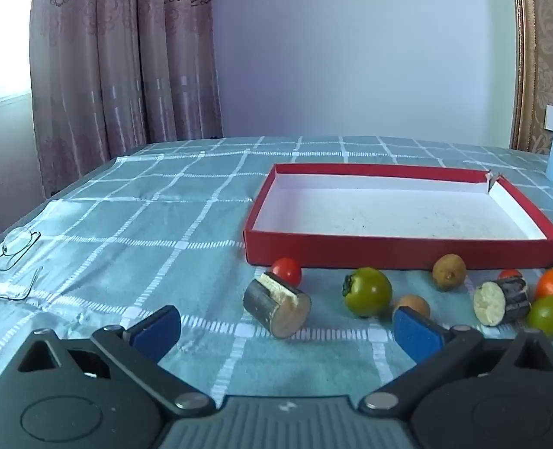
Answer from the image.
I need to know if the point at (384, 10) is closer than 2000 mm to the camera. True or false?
True.

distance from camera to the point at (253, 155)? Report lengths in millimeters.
585 mm.

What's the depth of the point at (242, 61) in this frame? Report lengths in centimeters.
124.4 cm.

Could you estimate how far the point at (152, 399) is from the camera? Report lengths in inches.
2.4 in.

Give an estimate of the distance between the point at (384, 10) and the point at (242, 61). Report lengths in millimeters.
622 mm.

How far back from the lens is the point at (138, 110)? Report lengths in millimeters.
933 mm.

